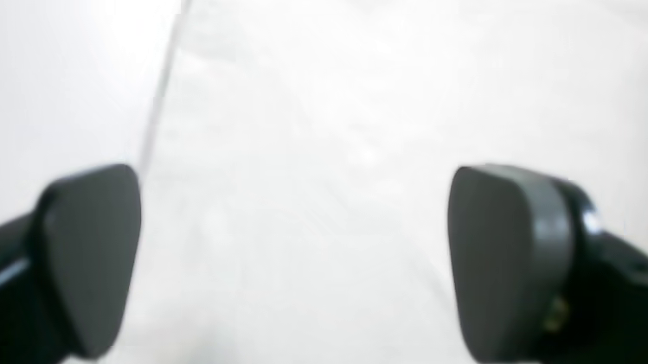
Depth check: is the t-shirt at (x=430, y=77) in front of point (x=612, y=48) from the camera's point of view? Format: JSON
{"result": true}

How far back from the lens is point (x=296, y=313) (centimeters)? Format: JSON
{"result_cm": 24.2}

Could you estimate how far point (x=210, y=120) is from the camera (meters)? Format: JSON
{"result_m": 0.220}

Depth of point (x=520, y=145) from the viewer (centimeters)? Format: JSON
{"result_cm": 29.1}

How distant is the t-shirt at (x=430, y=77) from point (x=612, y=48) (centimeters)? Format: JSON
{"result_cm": 14.0}

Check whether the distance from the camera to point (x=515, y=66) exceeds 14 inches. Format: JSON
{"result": false}

